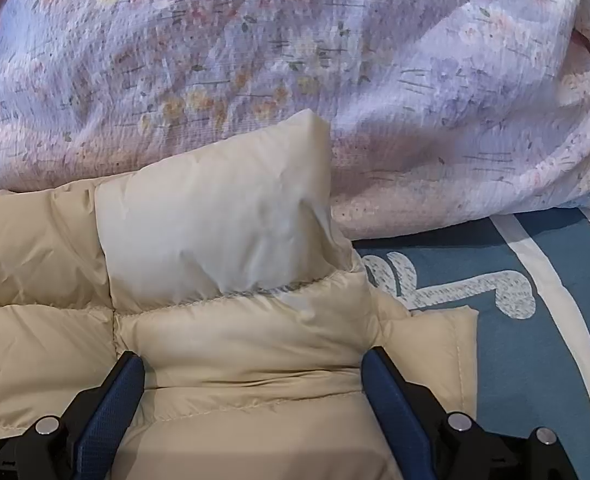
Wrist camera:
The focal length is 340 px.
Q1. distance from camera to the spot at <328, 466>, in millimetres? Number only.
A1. 77

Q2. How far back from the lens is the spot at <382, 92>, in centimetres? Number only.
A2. 13.5

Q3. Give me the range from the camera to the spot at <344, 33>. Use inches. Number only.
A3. 4.7

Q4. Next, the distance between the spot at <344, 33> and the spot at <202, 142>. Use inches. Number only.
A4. 3.1

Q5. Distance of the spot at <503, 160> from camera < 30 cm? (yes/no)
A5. Yes.

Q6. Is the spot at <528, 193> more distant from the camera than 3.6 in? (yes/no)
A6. Yes.

